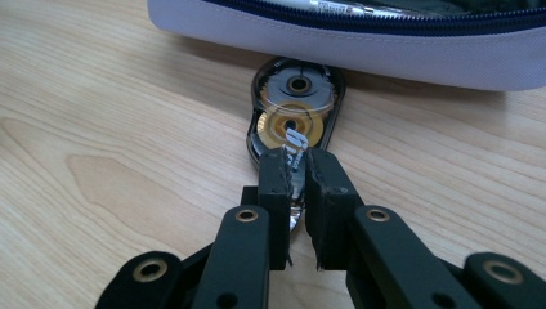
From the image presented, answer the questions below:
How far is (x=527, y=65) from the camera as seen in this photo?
0.395ft

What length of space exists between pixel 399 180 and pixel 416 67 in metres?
0.06

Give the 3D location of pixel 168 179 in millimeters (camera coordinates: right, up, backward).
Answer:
(-50, -12, -134)

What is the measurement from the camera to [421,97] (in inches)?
6.15

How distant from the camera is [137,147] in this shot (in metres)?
0.15

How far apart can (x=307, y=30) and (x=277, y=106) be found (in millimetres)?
40

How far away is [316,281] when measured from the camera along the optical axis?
0.10 metres

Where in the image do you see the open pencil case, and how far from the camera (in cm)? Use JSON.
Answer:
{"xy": [361, 49], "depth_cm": 13.4}

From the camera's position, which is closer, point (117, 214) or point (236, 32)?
point (117, 214)

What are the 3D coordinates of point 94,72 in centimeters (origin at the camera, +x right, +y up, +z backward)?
(-11.7, 5.4, -18.3)

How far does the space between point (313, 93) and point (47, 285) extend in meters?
0.14

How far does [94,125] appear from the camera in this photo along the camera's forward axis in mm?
156

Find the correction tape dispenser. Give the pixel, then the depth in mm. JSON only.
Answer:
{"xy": [295, 121], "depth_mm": 126}

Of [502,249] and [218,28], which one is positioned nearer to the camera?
[502,249]

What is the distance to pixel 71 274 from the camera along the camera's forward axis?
11.1 centimetres

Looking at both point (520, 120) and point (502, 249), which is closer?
point (502, 249)

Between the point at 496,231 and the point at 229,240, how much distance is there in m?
0.11

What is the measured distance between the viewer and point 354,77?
0.551 ft

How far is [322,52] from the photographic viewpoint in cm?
14.1
